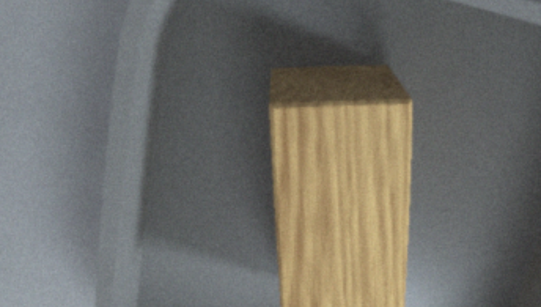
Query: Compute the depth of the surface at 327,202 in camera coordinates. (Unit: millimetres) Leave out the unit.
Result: 154
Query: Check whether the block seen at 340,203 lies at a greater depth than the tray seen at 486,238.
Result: No.
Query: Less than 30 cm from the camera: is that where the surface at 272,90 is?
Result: Yes.
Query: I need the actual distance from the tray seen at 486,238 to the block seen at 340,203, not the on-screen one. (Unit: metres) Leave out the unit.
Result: 0.070
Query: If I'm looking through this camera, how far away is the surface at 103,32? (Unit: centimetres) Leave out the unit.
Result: 18.2
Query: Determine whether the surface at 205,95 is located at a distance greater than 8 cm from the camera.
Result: Yes.
